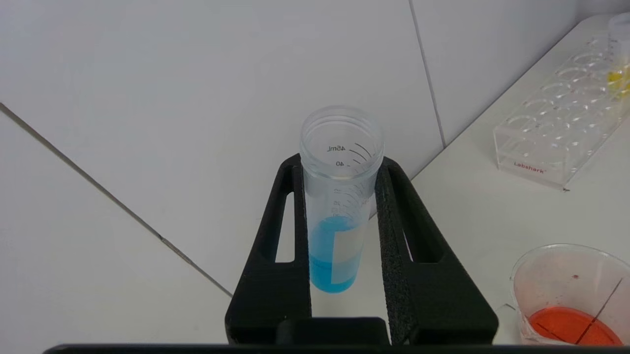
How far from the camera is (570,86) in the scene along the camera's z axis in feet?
1.379

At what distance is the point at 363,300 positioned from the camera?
0.421 metres

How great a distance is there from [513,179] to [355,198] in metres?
0.408

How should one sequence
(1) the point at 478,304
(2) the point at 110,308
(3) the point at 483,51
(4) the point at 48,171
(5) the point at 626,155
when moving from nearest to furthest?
1. (1) the point at 478,304
2. (4) the point at 48,171
3. (2) the point at 110,308
4. (5) the point at 626,155
5. (3) the point at 483,51

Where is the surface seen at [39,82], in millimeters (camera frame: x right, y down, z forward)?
(-208, -70, 240)

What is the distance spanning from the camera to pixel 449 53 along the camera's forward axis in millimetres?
461

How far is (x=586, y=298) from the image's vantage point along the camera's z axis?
0.905ft

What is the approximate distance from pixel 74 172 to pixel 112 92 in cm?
7.8

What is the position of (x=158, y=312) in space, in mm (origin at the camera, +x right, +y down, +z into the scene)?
(-176, 159, 363)

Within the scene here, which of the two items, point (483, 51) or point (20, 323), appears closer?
point (20, 323)

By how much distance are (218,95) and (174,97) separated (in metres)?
0.041

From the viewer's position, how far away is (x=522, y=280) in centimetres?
25.9

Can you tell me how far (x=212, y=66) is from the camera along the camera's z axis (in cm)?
30.1

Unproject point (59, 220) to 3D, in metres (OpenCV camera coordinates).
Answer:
(-0.224, 0.040, 0.279)

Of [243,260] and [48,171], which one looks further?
[243,260]

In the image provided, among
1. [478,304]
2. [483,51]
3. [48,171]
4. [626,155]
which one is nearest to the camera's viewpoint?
[478,304]

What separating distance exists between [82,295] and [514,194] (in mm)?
516

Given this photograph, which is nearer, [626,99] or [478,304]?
[478,304]

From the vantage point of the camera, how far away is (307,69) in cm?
35.4

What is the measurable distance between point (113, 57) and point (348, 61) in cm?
24.2

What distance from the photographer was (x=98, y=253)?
0.306 meters

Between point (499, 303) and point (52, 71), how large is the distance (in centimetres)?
46.5

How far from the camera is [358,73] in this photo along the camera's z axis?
0.391m
